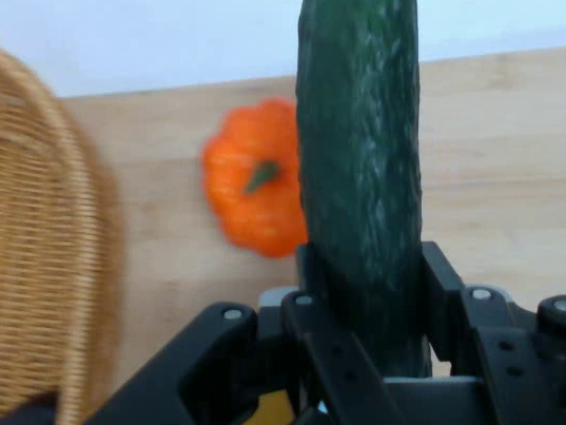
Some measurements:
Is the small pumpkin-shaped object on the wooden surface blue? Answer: No, it is orange.
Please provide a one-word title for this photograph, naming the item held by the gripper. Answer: Cucumber
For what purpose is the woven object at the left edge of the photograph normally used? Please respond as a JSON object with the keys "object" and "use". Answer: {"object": "wicker basket", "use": "holding or carrying items"}
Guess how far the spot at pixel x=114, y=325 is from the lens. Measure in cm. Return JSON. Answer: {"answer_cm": 35.2}
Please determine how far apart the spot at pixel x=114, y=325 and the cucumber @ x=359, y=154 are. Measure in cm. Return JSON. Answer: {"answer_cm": 23.5}
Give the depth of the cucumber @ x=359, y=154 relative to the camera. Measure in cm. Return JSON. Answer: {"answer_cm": 16.1}
